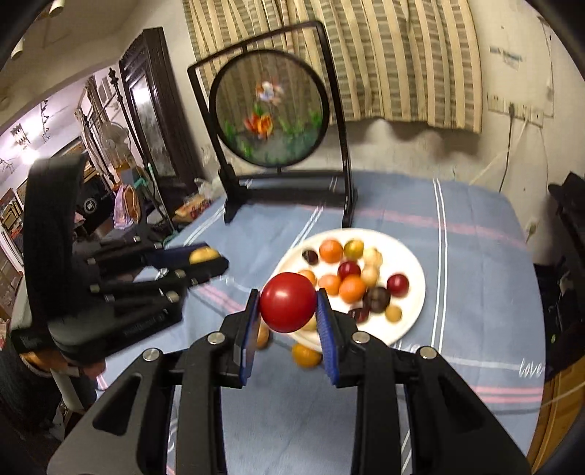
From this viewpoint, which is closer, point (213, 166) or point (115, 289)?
point (115, 289)

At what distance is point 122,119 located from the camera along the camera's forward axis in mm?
1448

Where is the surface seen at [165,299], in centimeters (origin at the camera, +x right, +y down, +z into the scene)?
(-7.1, 3.5, 11.1)

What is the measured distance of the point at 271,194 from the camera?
61.1 cm

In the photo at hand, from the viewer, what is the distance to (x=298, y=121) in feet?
1.437

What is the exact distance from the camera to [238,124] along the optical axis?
0.490m

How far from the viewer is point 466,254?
0.333 meters

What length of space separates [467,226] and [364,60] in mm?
813

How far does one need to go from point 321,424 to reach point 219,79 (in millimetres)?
682

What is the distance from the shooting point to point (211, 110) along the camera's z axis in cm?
48.3

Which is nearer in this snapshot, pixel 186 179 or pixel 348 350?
pixel 348 350

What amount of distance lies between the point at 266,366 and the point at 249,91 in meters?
0.539

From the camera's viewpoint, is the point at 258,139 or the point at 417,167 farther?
the point at 417,167

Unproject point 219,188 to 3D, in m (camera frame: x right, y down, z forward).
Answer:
(-0.443, -0.313, 1.339)

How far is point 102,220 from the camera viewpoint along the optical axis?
3.184 m

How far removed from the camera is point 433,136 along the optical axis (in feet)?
2.644

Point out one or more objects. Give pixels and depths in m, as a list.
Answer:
- red fruit [288, 301]: 0.102 m
- orange fruit [306, 354]: 0.279 m

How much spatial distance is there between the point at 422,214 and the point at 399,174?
202 mm
